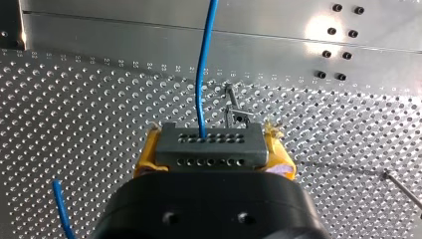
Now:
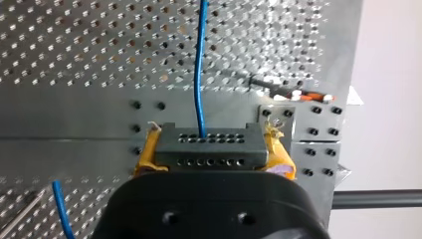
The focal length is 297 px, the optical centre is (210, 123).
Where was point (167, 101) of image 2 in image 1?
[366, 5]
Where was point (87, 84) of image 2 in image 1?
out of view
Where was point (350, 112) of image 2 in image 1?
out of view
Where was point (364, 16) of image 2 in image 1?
out of view
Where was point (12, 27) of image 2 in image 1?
out of view
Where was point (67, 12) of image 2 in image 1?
out of view
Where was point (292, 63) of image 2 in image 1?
out of view
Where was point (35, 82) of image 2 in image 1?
out of view
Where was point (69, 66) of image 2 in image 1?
out of view
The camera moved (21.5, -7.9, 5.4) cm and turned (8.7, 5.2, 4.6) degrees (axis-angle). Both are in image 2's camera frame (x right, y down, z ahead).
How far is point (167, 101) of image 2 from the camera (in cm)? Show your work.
Match in image 1: (366, 5)
Lens distortion: small
Without the rotation = (366, 5) rotated by (-8.7, -5.2, -4.6) degrees = (319, 48)
Disparity in x = 319 - 167 = 152 px
Pixels from centre = 319 - 210 = 109 px
Depth = (focal length * move right - pixels from centre * move ahead) / disparity = (297 * 21.5 - 109 * 5.4) / 152 = (6385.5 - 588.6) / 152 = 5796.9 / 152 = 38.1 cm
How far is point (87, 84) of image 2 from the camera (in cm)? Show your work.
Match in image 1: out of view, so can't triangulate
Estimated depth ~ 36.9 cm
